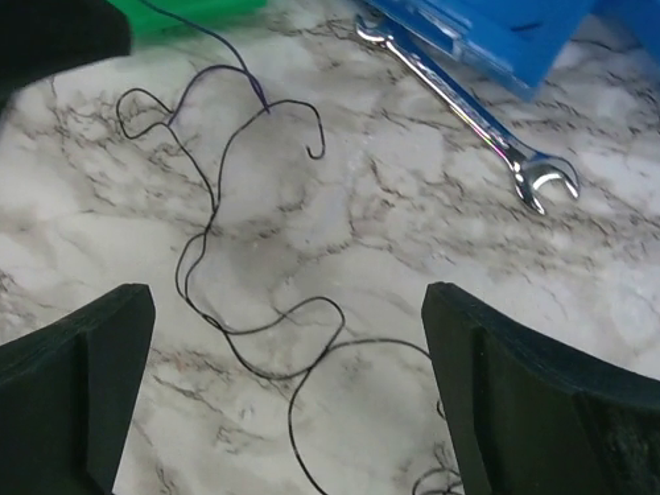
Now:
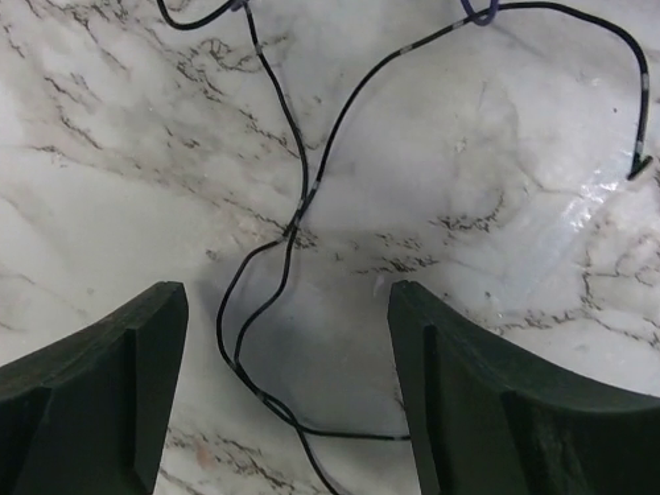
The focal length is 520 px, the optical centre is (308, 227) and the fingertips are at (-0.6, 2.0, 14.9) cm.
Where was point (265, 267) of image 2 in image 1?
[198, 248]
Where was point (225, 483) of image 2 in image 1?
[192, 379]
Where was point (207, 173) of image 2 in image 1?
[167, 208]
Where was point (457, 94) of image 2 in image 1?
[274, 147]
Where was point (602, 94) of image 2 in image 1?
[340, 135]
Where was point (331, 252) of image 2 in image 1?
[229, 235]
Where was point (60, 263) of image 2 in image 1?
[97, 270]
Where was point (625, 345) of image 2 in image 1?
[376, 253]
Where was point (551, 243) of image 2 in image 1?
[332, 209]
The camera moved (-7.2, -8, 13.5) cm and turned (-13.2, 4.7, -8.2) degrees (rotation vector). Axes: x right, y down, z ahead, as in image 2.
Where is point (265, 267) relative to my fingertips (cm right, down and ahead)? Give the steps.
Match in image 1: (198, 248)
Lens distortion: small
With the camera's turn undone = (198, 248) rotated by (13.2, -4.7, 8.2) degrees = (156, 107)
Disparity in y = 107 - 267 = -160 px
Pixels from centre = 107 - 227 = -120 px
Depth = (focal length * move down - pixels from centre * move ahead) / disparity = (520 * (-8) - (-120) * 13.5) / (-160) = (-4160 - (-1620)) / (-160) = -2540 / (-160) = 15.9 cm
Right of the camera = (x - centre x) * depth / focal length = (265 - 308) * 15.9 / 520 = -1.3 cm
Down from the camera = (y - centre y) * depth / focal length = (267 - 227) * 15.9 / 520 = 1.2 cm
From the fingertips = (right, down, depth) - fingertips = (-1.3, 1.2, 15.9) - (-0.6, 2.0, 14.9) = (-0.7, -0.8, 1.0) cm
Between the fingers? maybe
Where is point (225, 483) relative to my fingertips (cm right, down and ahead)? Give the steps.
Match in image 1: (192, 379)
Lens distortion: small
With the camera's turn undone = (192, 379) rotated by (13.2, -4.7, 8.2) degrees = (139, 237)
Disparity in y = 237 - 483 = -246 px
Pixels from centre = 237 - 227 = 10 px
Depth = (focal length * move down - pixels from centre * move ahead) / disparity = (520 * (-8) - 10 * 13.5) / (-246) = (-4160 - 135) / (-246) = -4295 / (-246) = 17.5 cm
Right of the camera = (x - centre x) * depth / focal length = (225 - 308) * 17.5 / 520 = -2.8 cm
Down from the camera = (y - centre y) * depth / focal length = (483 - 227) * 17.5 / 520 = 8.6 cm
From the fingertips = (right, down, depth) - fingertips = (-2.8, 8.6, 17.5) - (-0.6, 2.0, 14.9) = (-2.2, 6.6, 2.6) cm
Between the fingers? no
